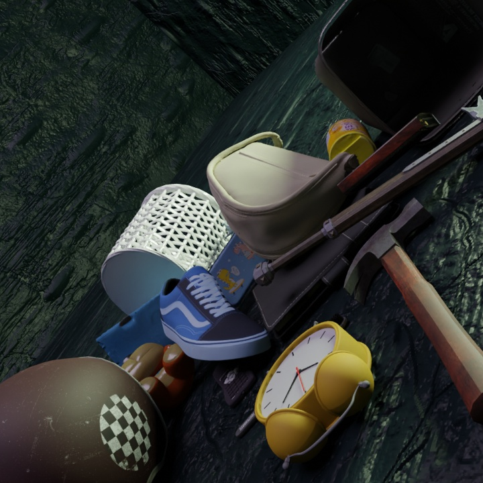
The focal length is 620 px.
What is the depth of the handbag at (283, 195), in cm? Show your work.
Edge pixels: (238, 236), (354, 155)
Actual span ≈ 19.6 cm
Span in the image = √((354 − 238)² + (236 − 155)²) = 141 px
Depth = focal length × actual span / span in the image = 620 × 19.6 / 141 = 86.2 cm
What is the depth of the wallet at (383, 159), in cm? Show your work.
Edge pixels: (340, 190), (434, 115)
Actual span ≈ 14.0 cm
Span in the image = √((434 − 340)² + (190 − 115)²) = 120 px
Depth = focal length × actual span / span in the image = 620 × 14.0 / 120 = 72.3 cm
